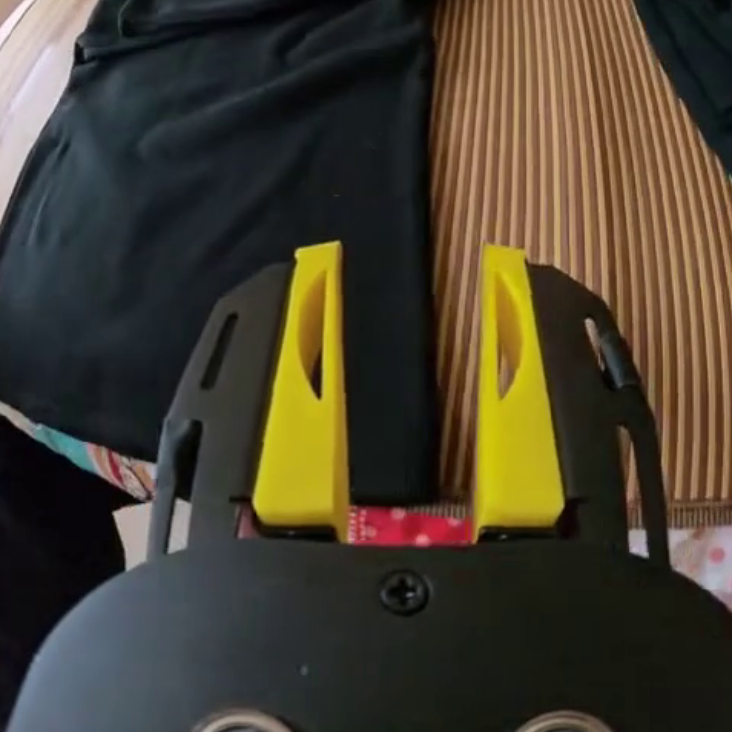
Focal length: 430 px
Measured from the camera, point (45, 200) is 0.403 meters away.
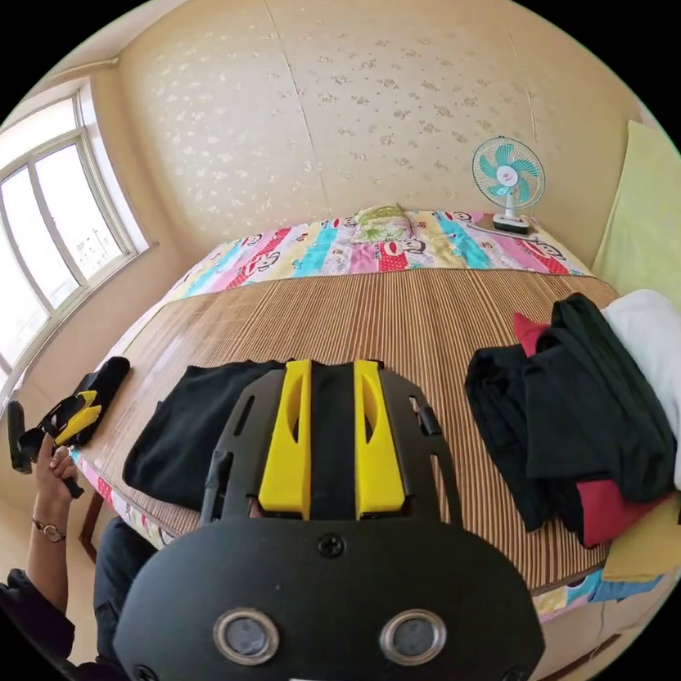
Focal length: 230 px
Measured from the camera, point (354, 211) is 1.457 meters away.
